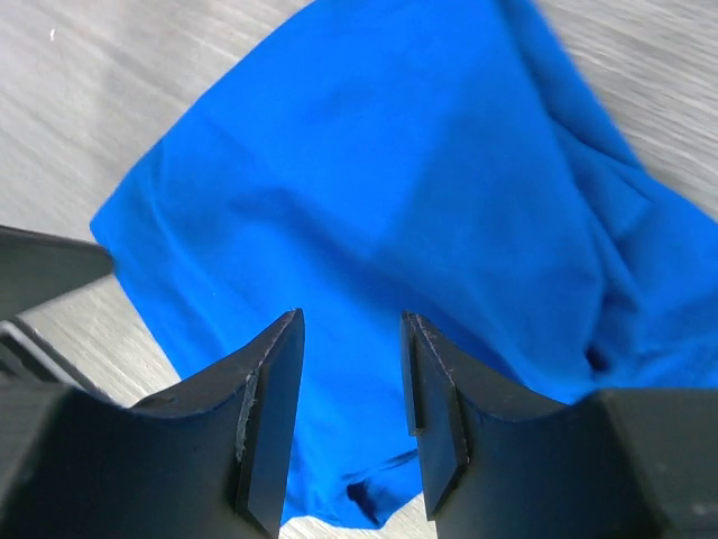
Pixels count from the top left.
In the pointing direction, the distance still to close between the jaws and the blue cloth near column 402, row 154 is 7.4cm.
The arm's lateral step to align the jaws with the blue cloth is 2.0cm right.
